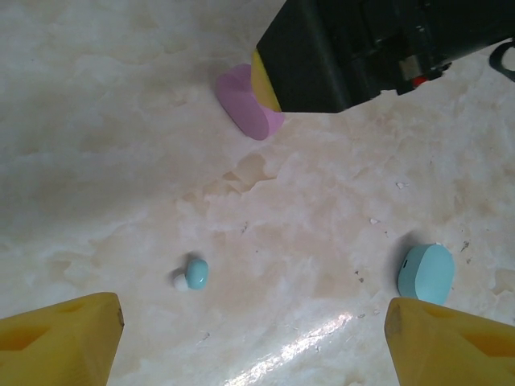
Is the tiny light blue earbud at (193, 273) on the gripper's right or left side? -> Should be left.
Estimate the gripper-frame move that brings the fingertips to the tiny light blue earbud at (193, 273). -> Move 4.2 cm left, 7.4 cm down and 10.5 cm forward.
